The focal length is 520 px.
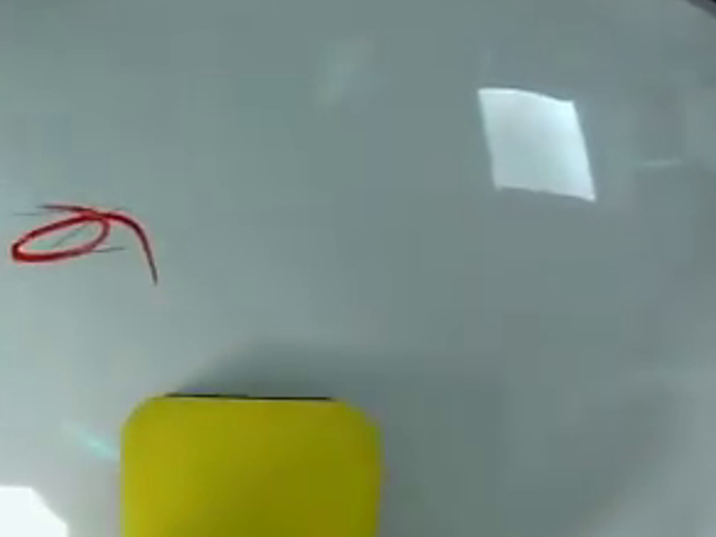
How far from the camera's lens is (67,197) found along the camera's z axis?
11.9cm

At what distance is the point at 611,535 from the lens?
12.5cm

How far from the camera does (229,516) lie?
76 millimetres

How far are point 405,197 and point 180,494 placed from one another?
9.1 centimetres

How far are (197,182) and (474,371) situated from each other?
8.4cm

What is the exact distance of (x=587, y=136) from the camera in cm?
15.3

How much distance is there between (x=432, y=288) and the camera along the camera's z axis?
130mm

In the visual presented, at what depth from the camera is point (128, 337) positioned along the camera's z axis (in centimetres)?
11.4

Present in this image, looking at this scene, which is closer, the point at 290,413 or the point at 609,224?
the point at 290,413

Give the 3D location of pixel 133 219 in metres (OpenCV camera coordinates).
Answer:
(-0.055, -0.014, 0.121)

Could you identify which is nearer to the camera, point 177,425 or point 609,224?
point 177,425

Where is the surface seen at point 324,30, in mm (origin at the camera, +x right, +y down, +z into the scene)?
(-6, -72, 145)

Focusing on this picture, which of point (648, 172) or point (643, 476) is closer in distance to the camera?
point (643, 476)

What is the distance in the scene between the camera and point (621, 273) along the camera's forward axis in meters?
0.144

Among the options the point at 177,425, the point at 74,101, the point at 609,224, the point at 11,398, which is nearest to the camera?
the point at 177,425

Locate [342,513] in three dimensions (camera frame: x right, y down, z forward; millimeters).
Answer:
(-2, 42, 82)

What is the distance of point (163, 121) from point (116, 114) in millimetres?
14

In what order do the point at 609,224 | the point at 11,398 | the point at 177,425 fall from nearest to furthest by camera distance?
1. the point at 177,425
2. the point at 11,398
3. the point at 609,224

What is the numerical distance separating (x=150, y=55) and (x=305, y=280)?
8.1 centimetres

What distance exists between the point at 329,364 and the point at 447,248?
43mm

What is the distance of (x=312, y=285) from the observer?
4.91 inches

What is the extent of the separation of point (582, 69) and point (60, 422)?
0.638 ft

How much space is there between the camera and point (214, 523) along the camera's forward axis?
0.247 ft
